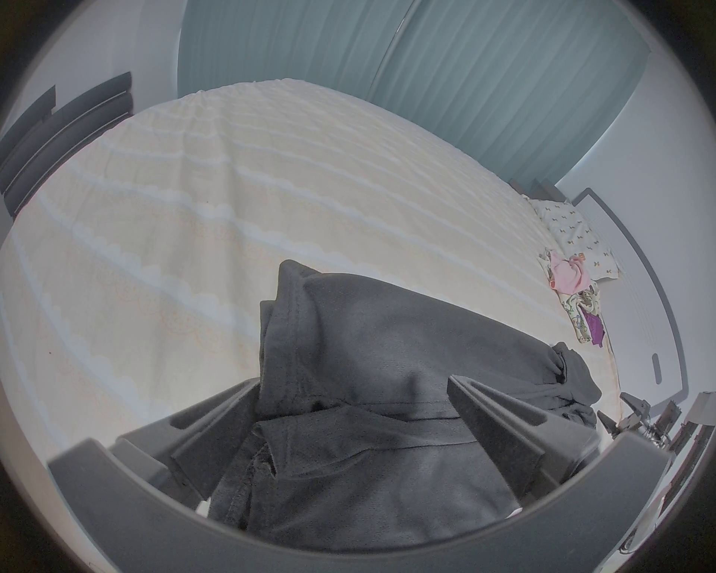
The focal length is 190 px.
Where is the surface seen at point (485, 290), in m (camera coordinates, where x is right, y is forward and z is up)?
(0.173, 0.234, -0.005)

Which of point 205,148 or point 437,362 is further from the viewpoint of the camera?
point 205,148

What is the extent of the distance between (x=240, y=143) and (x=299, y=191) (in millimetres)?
149

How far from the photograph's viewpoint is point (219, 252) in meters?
0.131

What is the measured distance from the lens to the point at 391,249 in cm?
20.2

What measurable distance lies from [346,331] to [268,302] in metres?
0.058

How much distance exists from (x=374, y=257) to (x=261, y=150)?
0.223m

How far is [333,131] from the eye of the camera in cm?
33.4

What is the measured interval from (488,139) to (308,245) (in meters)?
1.670

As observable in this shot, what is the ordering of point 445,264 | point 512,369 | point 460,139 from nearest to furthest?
point 512,369 < point 445,264 < point 460,139

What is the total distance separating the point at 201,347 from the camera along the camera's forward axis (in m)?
0.098

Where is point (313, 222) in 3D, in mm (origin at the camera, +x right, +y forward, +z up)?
(-43, 182, 62)

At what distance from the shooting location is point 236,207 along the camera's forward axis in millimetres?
157

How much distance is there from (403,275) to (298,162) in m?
0.204

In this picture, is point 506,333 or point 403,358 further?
point 506,333

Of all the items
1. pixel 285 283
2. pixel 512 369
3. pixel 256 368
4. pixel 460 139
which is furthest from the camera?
pixel 460 139

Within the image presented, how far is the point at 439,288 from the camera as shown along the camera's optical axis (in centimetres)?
20.1

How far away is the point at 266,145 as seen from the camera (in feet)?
0.752

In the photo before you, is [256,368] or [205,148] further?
[205,148]

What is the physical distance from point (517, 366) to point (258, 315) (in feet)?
0.821

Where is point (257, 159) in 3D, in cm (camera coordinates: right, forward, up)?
(-13.0, 20.5, 16.4)

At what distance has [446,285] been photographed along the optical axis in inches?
8.15

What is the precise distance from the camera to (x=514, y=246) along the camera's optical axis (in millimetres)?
379
